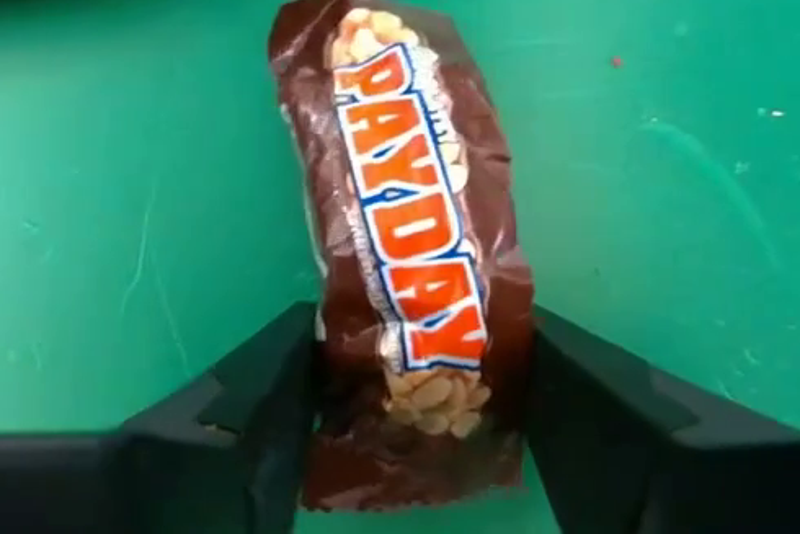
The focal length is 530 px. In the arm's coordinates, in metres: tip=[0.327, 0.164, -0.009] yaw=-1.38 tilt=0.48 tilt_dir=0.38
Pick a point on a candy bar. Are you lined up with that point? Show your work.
Candy bar: pixel (405, 245)
Spot straight below the gripper: (408, 333)
Offset right in the picture ≈ 0.000 m
Offset up in the picture ≈ 0.015 m
Picture right, in the arm's axes = (cos(yaw), sin(yaw)) = (cos(-1.38), sin(-1.38)) = (0.190, -0.982)
Picture up, in the arm's axes = (-sin(yaw), cos(yaw)) = (0.982, 0.190)
Move = offset right × picture right + offset up × picture up = 0.000 × (0.190, -0.982) + 0.015 × (0.982, 0.190) = (0.015, 0.003) m
Goal = tip + move = (0.327, 0.164) + (0.015, 0.003) = (0.342, 0.167) m
Distance to move = √(0.015² + 0.003²) = 0.015 m
Lined up (within 0.02 m)? 0.015 < 0.02, so yes
